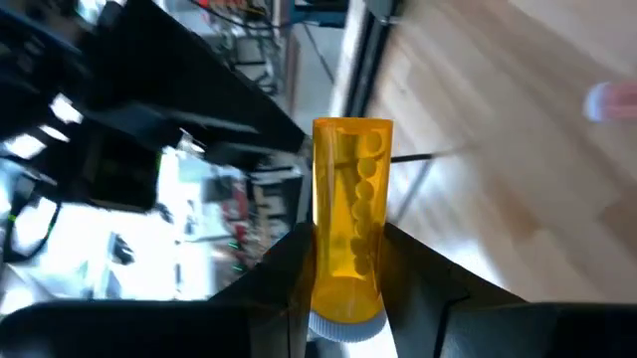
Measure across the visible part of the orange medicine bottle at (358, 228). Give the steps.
Real size ≈ 2.1 cm
Opposite edges: (315, 228), (383, 229)
Size in pixels = √((383 − 315)² + (229 − 228)²) = 68 px
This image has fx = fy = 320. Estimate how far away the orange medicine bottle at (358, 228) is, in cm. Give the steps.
Depth = focal length × real size ÷ size in pixels = 320 × 2.1 ÷ 68 = 9.9 cm
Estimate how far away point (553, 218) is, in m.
0.282
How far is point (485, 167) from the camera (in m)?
0.355
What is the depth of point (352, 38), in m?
0.659
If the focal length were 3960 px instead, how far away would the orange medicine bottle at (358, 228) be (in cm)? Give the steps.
Depth = focal length × real size ÷ size in pixels = 3960 × 2.1 ÷ 68 = 122.3 cm
